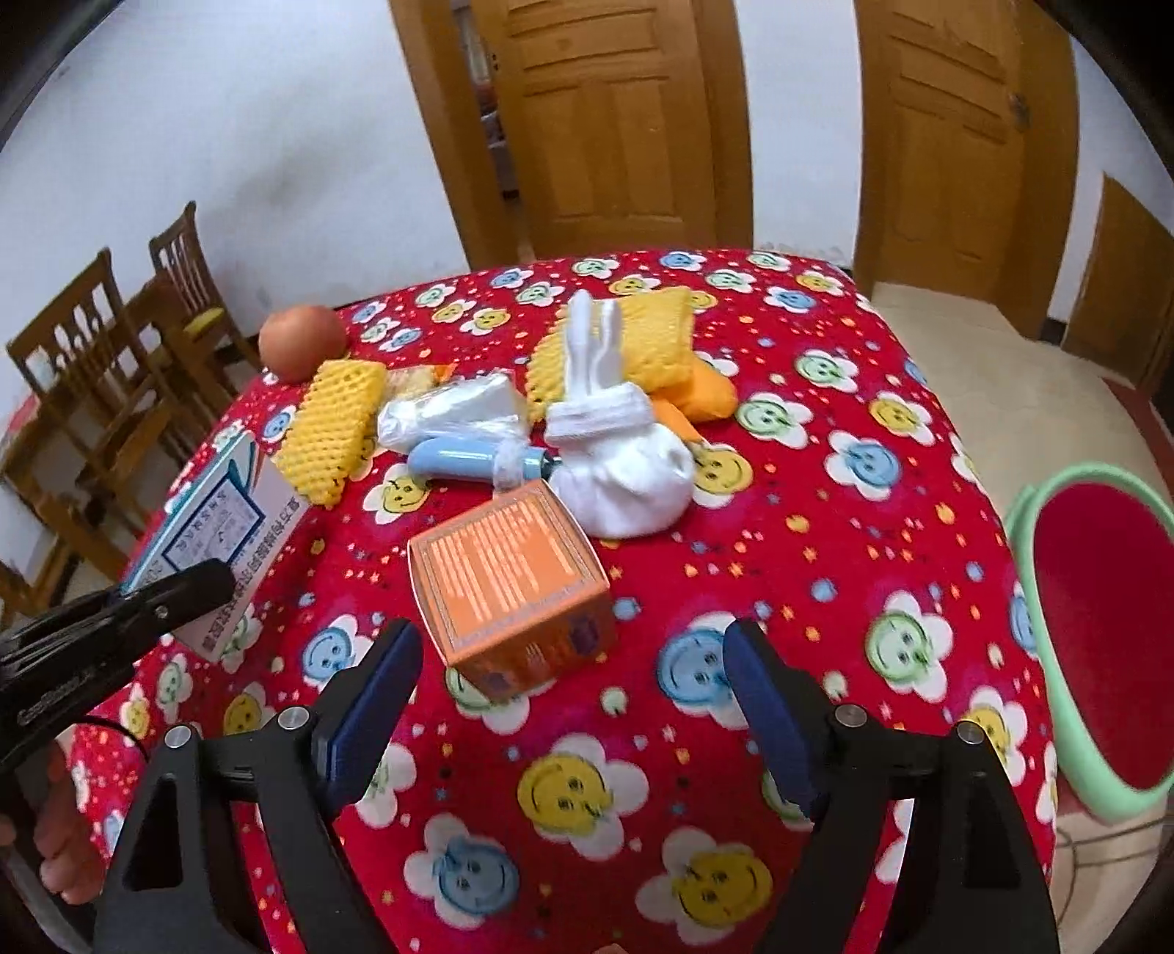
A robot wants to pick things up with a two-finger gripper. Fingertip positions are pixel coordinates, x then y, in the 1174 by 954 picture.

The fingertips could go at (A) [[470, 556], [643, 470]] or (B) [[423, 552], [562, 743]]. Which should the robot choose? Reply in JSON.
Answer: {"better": "B", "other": "finger_hits_object"}

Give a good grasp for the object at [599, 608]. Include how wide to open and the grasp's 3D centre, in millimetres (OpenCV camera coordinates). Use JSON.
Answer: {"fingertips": [[429, 659], [621, 558]], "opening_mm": 72, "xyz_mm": [-17, 35, 143]}

